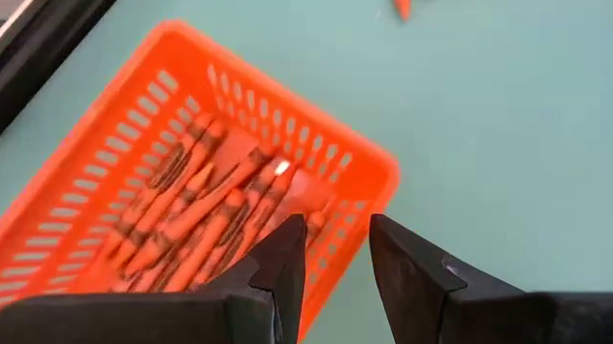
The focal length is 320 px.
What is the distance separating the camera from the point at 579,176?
178 millimetres

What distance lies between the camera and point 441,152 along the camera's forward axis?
0.584 feet

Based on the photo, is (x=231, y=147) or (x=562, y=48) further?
(x=562, y=48)

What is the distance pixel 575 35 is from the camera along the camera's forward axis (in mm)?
194

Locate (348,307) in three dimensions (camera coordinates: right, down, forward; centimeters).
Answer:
(2.2, 7.0, 16.0)

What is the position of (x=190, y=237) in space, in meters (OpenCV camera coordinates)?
(-0.057, 0.032, 0.154)

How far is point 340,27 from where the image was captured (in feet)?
0.619

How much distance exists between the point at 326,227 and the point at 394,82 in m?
0.094

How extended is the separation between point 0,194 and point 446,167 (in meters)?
0.238

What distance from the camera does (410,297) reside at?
7.3cm

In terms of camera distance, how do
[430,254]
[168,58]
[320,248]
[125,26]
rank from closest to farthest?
[430,254] < [168,58] < [320,248] < [125,26]

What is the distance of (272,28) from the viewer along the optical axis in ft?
0.612

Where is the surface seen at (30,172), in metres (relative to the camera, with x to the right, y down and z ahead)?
(-0.144, 0.001, 0.163)

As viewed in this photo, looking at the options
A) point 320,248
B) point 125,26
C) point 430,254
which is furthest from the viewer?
point 125,26

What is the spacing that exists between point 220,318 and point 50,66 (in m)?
0.198

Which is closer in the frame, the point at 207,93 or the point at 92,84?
the point at 207,93

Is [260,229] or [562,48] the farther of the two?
[562,48]

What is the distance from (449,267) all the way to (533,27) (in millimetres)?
202

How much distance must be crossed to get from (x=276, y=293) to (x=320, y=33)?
0.166m

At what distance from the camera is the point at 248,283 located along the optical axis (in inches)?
2.43

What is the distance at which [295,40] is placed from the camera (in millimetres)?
186

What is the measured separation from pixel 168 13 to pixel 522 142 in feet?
0.725

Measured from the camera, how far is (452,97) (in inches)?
7.25
